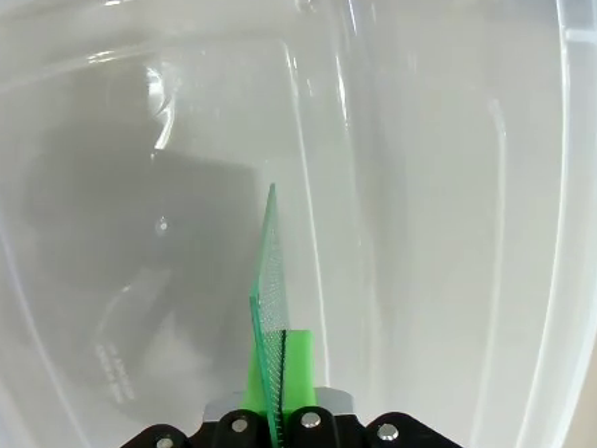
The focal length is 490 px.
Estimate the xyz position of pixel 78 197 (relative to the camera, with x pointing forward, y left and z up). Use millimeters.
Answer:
(156, 76, 9)

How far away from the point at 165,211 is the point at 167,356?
0.203 ft

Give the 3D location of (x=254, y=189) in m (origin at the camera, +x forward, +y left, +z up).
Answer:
(0.181, 0.016, 0.013)

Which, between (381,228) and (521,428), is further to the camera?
(381,228)

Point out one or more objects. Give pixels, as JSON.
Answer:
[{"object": "PCB", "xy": [271, 293]}]

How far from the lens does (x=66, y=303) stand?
165 millimetres

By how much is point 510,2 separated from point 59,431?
22.9cm

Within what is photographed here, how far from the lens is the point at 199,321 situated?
18.9cm

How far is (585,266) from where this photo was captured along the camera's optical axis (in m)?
0.123

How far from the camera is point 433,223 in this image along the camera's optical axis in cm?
18.7

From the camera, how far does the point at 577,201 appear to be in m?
0.120

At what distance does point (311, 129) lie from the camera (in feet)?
0.597

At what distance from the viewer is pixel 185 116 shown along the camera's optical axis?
163mm

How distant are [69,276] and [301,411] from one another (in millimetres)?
103

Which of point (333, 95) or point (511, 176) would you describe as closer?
point (511, 176)

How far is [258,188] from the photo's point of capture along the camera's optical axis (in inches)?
7.15

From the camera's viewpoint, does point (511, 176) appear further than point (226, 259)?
No

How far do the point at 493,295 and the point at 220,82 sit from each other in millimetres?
123
